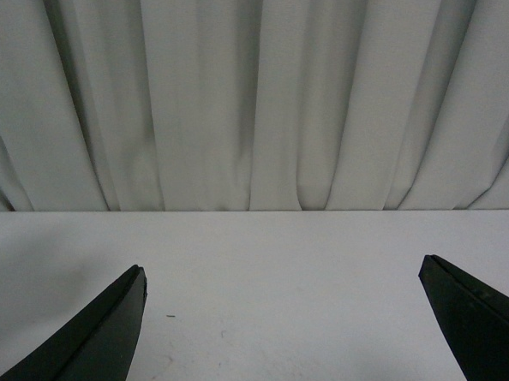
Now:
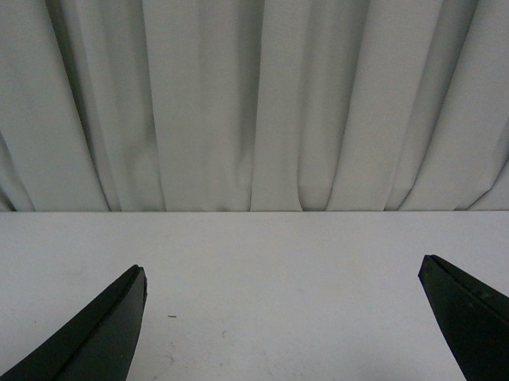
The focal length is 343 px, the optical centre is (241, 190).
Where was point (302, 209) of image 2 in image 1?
[302, 208]
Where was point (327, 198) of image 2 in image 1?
[326, 197]
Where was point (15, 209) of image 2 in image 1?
[14, 209]
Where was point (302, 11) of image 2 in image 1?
[300, 10]
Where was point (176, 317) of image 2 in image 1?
[174, 316]
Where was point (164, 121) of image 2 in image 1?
[162, 120]
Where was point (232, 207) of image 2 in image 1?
[231, 207]
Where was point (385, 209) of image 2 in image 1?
[384, 208]
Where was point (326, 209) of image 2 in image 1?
[325, 208]
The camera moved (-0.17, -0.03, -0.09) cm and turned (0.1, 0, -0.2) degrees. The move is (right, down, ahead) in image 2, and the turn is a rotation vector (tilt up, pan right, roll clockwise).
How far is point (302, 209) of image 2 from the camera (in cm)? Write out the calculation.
Match in image 1: (302, 208)
Lens distortion: small
Corrected for the turn = (302, 208) rotated by (-0.1, 0, 0.2) degrees = (302, 209)
Shift in x = 302 − 302 = 0 px, too small to triangulate
Estimated depth ≈ 59.3 cm
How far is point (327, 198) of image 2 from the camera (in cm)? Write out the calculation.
Match in image 1: (326, 197)
Lens distortion: small
Corrected for the turn = (326, 197) rotated by (-0.1, 0, 0.2) degrees = (326, 198)
Shift in x = 326 − 327 = -1 px, too small to triangulate
Estimated depth ≈ 57.5 cm
